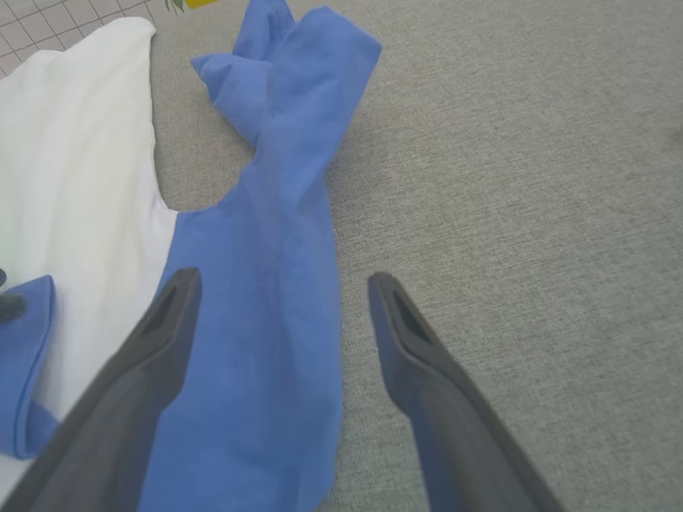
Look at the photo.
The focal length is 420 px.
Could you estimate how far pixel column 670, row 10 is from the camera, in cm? 26.5
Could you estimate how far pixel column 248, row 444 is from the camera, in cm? 14.7
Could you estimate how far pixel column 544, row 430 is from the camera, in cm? 14.8
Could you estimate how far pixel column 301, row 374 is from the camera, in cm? 13.7
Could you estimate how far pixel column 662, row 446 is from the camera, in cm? 14.3
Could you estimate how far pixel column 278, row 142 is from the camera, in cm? 15.7
